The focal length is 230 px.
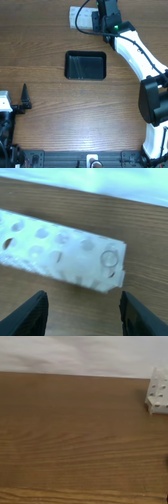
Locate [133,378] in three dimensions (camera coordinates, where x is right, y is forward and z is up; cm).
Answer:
(13.1, 63.7, 11.1)

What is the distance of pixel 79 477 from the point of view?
0.331 m

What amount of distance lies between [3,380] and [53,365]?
0.138m

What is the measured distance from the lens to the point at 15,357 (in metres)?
0.587

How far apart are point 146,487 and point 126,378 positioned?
1.210ft

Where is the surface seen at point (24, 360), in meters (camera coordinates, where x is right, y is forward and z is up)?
(-0.157, 0.592, 0.158)

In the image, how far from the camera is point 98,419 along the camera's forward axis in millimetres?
459

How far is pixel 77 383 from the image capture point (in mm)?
579

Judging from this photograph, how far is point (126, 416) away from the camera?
48.1 centimetres

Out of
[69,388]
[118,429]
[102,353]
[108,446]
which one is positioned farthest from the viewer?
[102,353]

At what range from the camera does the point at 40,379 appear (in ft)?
1.897

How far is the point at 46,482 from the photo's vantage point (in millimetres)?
314

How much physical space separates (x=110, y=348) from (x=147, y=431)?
0.259 meters

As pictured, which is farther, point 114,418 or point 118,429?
point 114,418

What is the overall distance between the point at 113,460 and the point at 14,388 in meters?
0.290

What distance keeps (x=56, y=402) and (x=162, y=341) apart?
1.045ft

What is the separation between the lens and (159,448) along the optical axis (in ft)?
1.337

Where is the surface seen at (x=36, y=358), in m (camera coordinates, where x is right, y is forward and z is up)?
(-0.126, 0.593, 0.162)

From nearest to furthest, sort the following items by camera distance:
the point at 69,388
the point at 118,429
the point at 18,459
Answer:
the point at 18,459, the point at 118,429, the point at 69,388

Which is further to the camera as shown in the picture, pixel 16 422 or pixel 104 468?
pixel 16 422

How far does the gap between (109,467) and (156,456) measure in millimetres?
86

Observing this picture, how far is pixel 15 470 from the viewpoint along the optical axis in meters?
0.325

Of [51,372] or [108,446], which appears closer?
[108,446]
